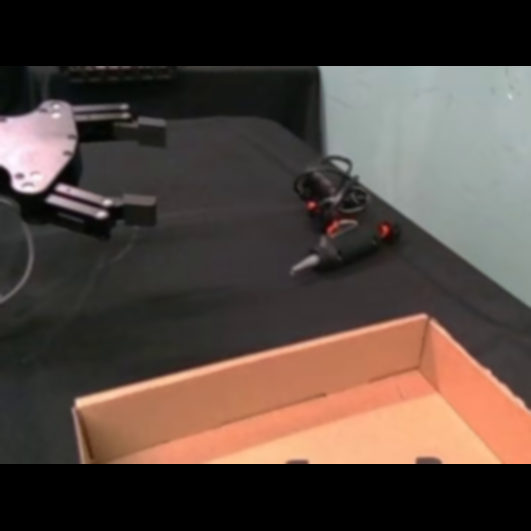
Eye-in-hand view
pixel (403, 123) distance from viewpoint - 1.00m
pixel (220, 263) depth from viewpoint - 0.46m
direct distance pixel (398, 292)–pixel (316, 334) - 0.09m
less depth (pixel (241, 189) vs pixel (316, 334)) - pixel (316, 334)
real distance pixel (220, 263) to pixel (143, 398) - 0.20m
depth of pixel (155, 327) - 0.38m
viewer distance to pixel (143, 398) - 0.27m
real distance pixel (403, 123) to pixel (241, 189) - 0.53m
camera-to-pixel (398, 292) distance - 0.42m
